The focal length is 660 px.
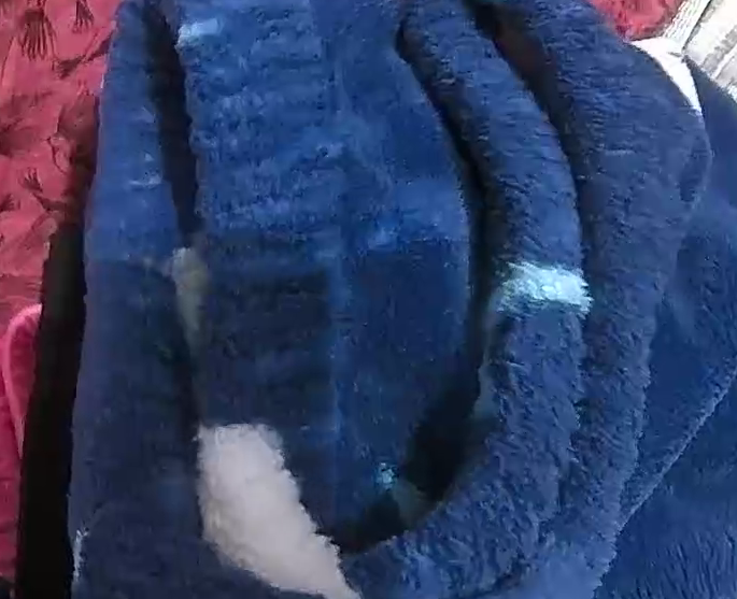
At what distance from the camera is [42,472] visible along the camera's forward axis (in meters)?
0.101

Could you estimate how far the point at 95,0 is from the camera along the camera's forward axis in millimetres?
131

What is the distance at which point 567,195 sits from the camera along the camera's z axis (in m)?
0.087

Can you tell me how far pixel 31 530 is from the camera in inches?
3.77

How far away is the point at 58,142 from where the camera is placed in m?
0.143

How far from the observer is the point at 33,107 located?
0.441 ft

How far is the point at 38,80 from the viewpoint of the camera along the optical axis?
13.2 centimetres

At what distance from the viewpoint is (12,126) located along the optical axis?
5.25 inches
